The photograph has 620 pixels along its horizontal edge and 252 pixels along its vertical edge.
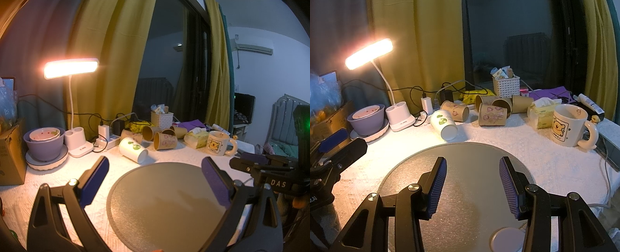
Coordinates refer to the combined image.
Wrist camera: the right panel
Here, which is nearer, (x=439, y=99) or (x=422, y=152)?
(x=422, y=152)

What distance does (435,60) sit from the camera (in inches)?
20.00

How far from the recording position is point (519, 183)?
8.1 cm

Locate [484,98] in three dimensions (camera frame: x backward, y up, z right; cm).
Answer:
(-51.8, 10.2, 7.2)

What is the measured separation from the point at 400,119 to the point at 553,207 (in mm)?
563

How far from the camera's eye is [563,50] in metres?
0.813

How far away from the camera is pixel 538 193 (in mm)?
68

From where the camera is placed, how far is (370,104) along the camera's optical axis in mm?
534

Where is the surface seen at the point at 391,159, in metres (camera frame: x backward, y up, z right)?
(-0.351, -0.091, -0.202)

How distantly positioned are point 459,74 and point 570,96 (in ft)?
1.594

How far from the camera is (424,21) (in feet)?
1.338

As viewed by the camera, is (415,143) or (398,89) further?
(398,89)

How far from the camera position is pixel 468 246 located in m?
0.149

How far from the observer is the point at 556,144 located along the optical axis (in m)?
0.318

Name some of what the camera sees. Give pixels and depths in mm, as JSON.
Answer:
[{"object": "tissue pack", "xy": [541, 112], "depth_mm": 379}, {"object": "cup", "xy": [443, 123], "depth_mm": 392}, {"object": "bear mug", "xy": [570, 126], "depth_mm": 274}]

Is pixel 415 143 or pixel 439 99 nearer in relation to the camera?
pixel 415 143

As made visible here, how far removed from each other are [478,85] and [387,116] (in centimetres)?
46.0

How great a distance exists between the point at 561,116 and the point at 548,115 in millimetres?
86
